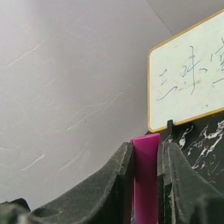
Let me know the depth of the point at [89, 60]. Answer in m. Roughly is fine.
0.81 m
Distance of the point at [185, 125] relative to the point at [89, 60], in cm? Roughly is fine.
28 cm
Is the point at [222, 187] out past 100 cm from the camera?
no
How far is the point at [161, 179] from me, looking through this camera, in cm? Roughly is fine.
10 cm
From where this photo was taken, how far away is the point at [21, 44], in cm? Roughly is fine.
76 cm
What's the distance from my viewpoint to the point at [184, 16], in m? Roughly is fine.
0.80 m
